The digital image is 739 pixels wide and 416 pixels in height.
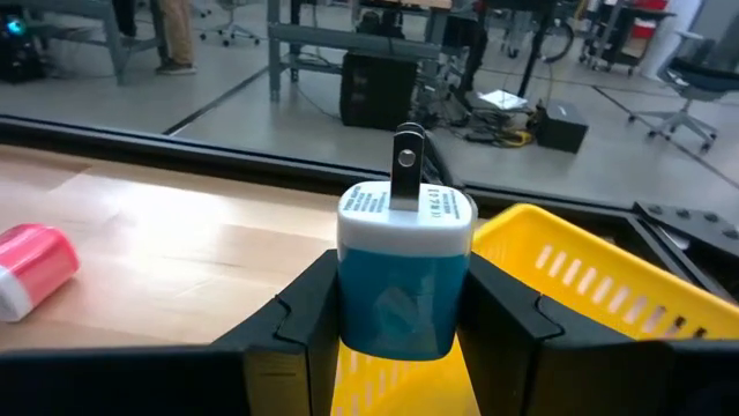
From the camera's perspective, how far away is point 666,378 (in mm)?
37

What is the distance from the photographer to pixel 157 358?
3.5 centimetres

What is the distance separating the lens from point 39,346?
6.31 inches

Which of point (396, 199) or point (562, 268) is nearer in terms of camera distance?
point (396, 199)

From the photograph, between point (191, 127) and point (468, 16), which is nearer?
point (191, 127)

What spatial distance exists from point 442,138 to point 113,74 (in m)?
2.570

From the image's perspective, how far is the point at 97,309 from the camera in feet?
0.586

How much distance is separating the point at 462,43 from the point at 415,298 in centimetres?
328.7

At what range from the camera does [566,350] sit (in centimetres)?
5.3

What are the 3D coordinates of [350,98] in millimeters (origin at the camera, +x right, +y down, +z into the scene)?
(-114, -688, 2458)

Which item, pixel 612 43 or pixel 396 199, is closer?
pixel 396 199

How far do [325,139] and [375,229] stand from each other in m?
2.330

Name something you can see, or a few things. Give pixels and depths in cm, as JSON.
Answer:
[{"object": "teal plug", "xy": [405, 277], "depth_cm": 8.0}, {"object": "yellow tray", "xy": [601, 288], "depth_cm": 17.6}]

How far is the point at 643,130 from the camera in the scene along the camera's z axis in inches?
129.75

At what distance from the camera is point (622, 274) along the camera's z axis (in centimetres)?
17.0

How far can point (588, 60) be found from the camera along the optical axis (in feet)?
15.369

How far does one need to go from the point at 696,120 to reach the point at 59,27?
517.2 cm

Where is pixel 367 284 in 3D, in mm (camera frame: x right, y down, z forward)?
(0, 17, 82)
